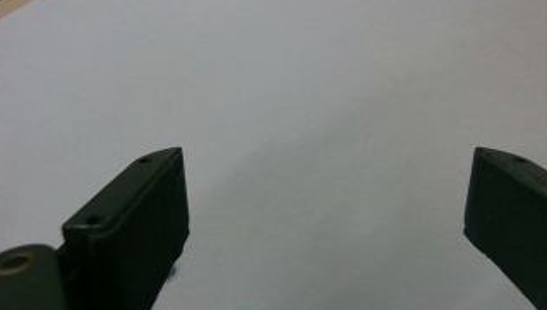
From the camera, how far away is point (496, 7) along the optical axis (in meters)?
0.204

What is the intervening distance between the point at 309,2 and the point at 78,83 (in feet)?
0.598

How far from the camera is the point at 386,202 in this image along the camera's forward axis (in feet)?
0.556

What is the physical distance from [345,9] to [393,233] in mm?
154

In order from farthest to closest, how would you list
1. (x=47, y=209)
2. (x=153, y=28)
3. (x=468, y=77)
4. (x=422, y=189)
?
(x=153, y=28) → (x=47, y=209) → (x=468, y=77) → (x=422, y=189)

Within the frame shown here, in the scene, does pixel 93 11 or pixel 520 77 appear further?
pixel 93 11

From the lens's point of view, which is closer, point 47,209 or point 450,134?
point 450,134

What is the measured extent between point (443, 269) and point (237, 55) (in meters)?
0.178

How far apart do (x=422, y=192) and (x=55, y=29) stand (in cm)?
33.5

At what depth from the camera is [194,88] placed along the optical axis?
0.808 ft

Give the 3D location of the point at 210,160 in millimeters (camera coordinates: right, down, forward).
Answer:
(-35, 3, 213)

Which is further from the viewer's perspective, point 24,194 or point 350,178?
point 24,194

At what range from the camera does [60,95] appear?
11.27 inches

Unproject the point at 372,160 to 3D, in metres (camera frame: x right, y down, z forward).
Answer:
(0.050, 0.003, 0.182)

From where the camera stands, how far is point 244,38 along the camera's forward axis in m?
0.256

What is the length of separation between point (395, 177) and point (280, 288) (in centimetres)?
7.3

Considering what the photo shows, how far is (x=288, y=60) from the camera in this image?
233mm

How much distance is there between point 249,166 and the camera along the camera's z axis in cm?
20.3

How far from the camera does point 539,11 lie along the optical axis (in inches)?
7.64

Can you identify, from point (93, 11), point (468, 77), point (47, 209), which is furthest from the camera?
point (93, 11)

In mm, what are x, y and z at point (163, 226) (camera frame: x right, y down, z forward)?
(-24, 16, 85)

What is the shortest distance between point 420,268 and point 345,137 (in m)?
0.074

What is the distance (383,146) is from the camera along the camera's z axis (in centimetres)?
18.4
